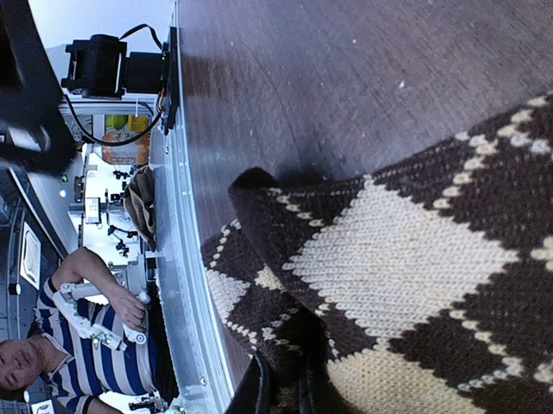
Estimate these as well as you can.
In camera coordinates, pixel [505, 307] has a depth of 1.4 inches.
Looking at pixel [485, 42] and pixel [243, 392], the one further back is pixel [243, 392].
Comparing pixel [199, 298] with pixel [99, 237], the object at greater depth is pixel [99, 237].
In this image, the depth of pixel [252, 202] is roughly 3.4 inches.
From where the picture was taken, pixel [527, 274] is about 1.3 inches away.
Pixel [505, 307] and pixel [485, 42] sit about 1.7 inches from each other.
